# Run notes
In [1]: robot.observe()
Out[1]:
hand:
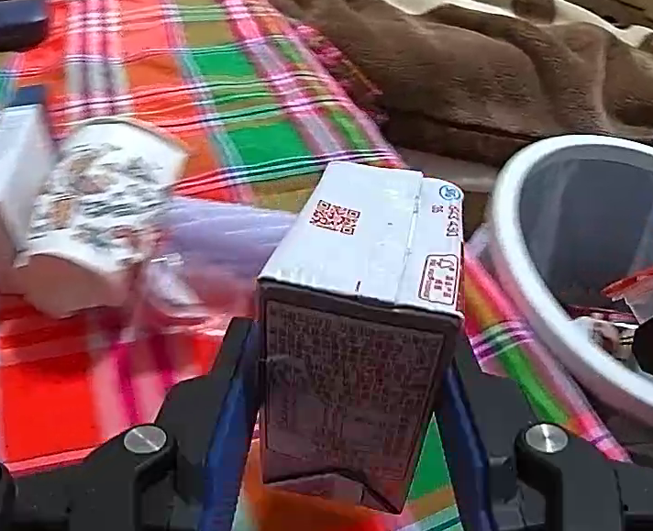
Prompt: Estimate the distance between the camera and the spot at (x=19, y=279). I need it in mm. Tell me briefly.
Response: Somewhere near 210mm.

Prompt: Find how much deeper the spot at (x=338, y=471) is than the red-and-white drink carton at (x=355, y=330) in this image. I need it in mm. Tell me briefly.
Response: 30mm more distance.

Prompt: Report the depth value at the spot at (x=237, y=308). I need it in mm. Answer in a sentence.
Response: The spot at (x=237, y=308) sits about 232mm away.

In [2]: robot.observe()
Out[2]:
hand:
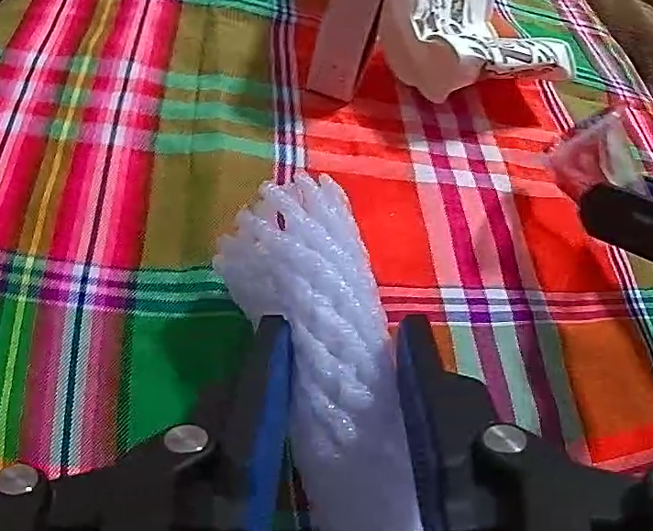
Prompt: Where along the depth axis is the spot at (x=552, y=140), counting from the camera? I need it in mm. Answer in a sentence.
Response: It's about 238mm away.

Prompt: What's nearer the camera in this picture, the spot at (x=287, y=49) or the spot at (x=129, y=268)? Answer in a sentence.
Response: I'd say the spot at (x=129, y=268).

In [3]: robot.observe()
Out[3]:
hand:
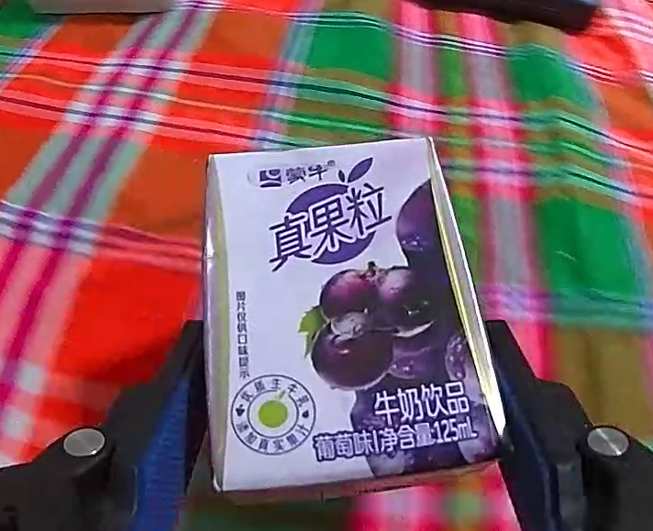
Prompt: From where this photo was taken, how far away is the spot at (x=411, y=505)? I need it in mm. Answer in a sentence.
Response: It's 146mm away.

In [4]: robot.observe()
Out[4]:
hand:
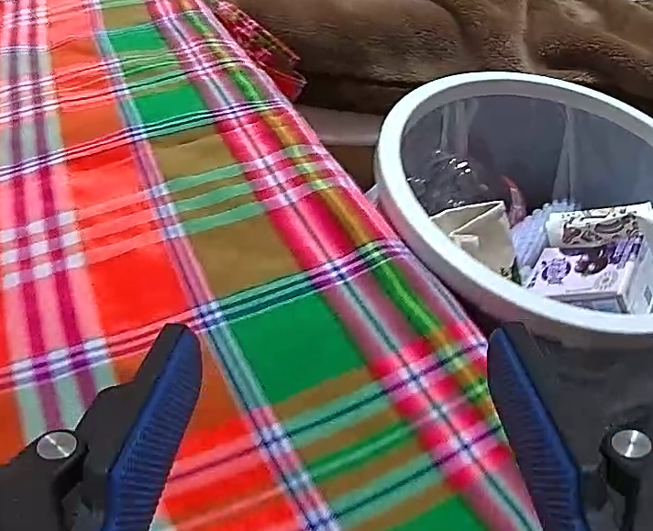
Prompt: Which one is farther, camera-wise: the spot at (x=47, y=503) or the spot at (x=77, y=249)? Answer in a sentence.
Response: The spot at (x=77, y=249) is deeper.

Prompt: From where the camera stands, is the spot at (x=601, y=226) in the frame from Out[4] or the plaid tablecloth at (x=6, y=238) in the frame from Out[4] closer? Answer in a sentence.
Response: The closer one is the plaid tablecloth at (x=6, y=238) in the frame from Out[4].

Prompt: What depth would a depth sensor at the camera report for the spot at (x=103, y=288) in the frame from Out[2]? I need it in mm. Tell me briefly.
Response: Close to 146mm.

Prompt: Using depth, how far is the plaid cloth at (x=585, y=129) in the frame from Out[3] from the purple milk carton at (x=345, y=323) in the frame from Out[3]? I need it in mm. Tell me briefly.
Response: Best guess: 201mm.

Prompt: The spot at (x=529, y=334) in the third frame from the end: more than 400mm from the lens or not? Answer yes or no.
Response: No

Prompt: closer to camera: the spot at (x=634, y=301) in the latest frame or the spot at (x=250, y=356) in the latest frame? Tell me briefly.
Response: The spot at (x=250, y=356) in the latest frame.

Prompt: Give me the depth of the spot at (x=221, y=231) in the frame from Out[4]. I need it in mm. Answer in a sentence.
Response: It's 273mm away.

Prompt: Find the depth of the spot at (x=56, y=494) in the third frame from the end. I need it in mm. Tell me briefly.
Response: 73mm or so.

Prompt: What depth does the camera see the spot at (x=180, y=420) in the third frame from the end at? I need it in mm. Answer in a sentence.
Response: The spot at (x=180, y=420) in the third frame from the end sits about 134mm away.

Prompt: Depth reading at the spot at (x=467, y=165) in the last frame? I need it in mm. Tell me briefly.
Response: About 333mm.

